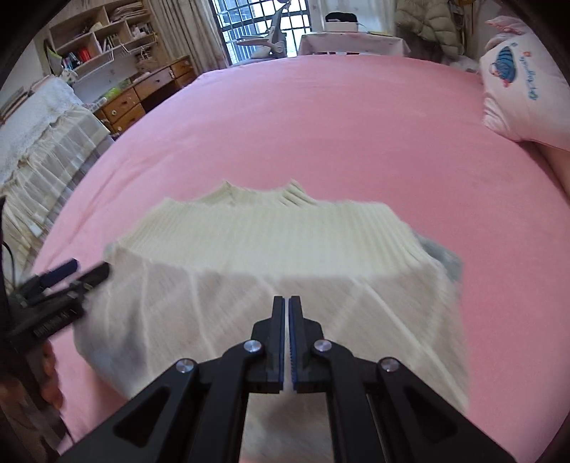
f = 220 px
Range to the sweater seen at (249, 291)?
Answer: 19.7 cm
If I drew a straight line from point (275, 153) to point (370, 279), how long would it be?
Answer: 24.2 cm
